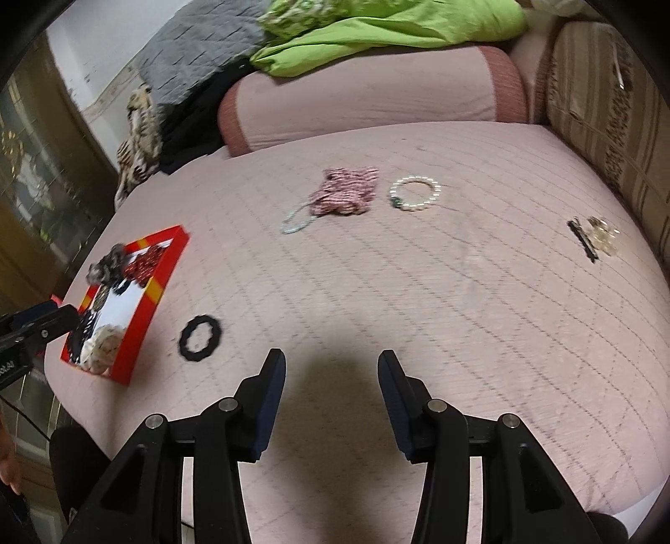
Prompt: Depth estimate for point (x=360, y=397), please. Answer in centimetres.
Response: 17.6 centimetres

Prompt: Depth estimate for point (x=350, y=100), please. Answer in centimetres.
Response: 46.3 centimetres

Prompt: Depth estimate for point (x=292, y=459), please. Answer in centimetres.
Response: 15.8 centimetres

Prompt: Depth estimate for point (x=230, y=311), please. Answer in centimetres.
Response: 26.1 centimetres

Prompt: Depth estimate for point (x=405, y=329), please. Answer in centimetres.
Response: 20.0 centimetres

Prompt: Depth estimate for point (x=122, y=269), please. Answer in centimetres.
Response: 37.3 centimetres

